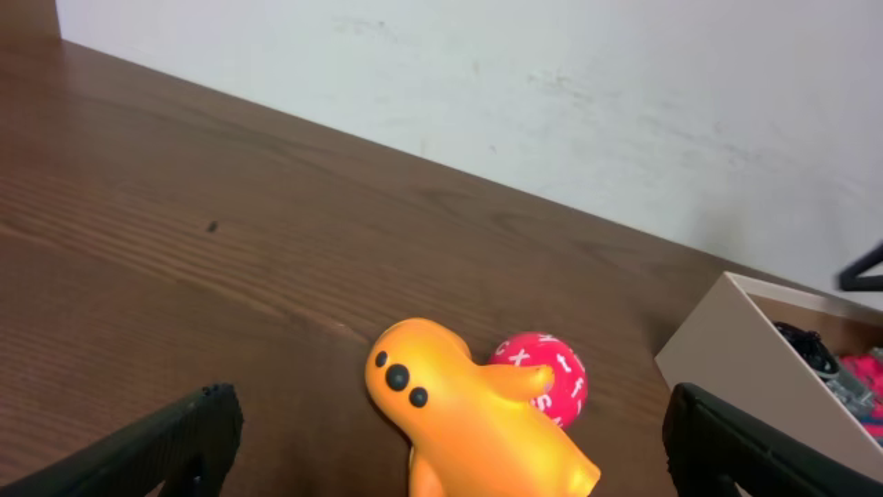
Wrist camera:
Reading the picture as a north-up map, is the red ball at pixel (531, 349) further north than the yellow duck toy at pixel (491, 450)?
yes
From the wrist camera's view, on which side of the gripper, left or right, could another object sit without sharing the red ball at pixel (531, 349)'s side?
left
